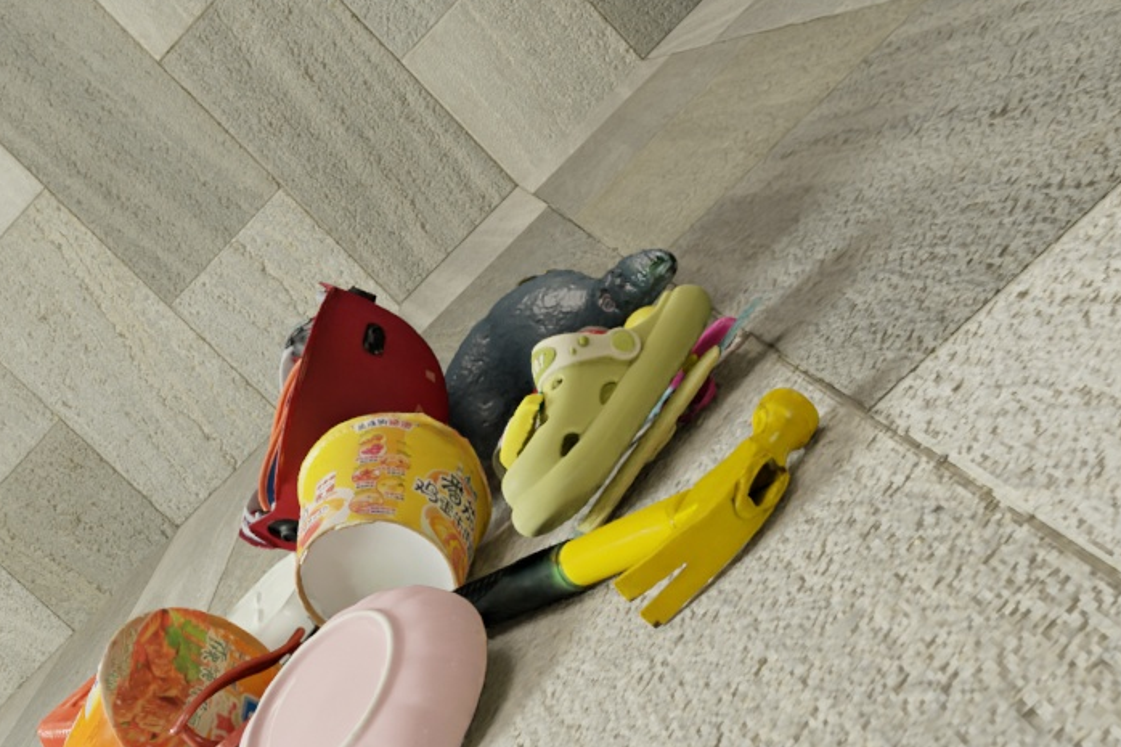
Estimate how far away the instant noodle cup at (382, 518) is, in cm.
99.2
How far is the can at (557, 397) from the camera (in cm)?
102.8
